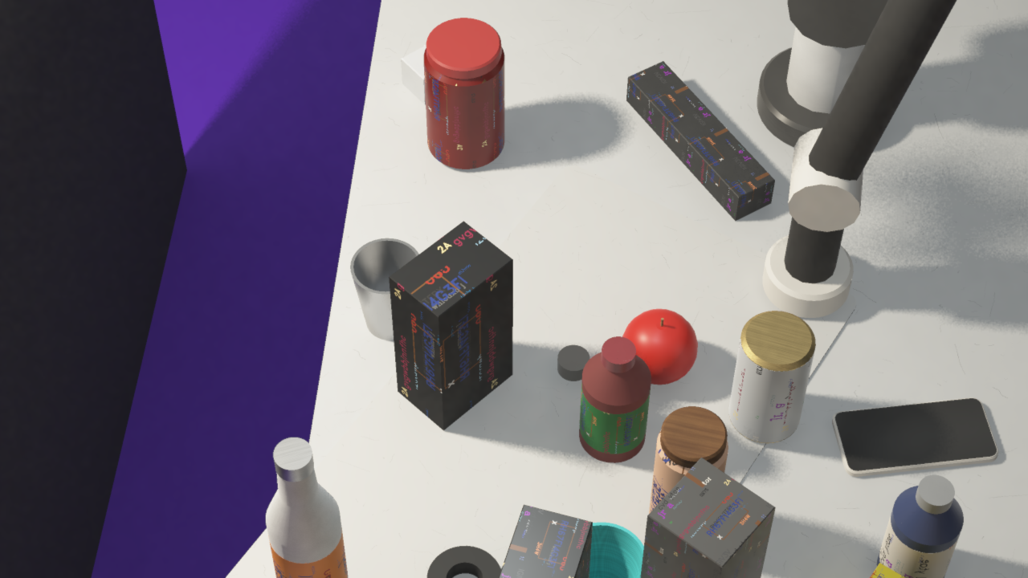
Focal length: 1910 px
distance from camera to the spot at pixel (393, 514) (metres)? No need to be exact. approximately 1.7 meters
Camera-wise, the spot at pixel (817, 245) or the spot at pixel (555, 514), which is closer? the spot at pixel (555, 514)
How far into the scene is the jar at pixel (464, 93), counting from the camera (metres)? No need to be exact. approximately 1.9 meters
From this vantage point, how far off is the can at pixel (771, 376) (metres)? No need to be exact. approximately 1.7 meters
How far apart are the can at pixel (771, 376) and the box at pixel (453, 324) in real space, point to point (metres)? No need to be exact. approximately 0.3 meters
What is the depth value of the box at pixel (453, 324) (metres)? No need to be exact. approximately 1.7 meters
